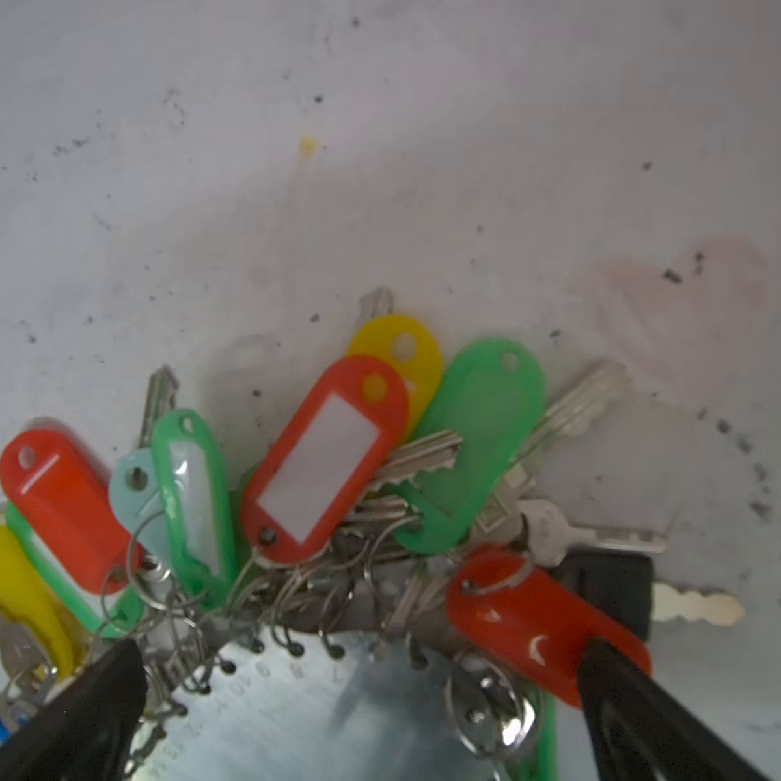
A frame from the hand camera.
From the viewpoint of the camera, is the green tag at (187,459) to the right or left of the yellow tag at (395,340)?
Options: left | right
-> left
Which way across the photo must the red tag at (343,432) be dragged so that it reaches the green tag at (187,459)? Answer right or left.
Options: right | left
-> left
If the gripper travels 1.5 cm the way it's pointing, do its fingertips pass the point level with the yellow tag at (395,340)?
Options: No | Yes
-> No
From what you can see on screen, is the green tag at (187,459) up or down from the yellow tag at (395,340)?
Options: up | down
-> down
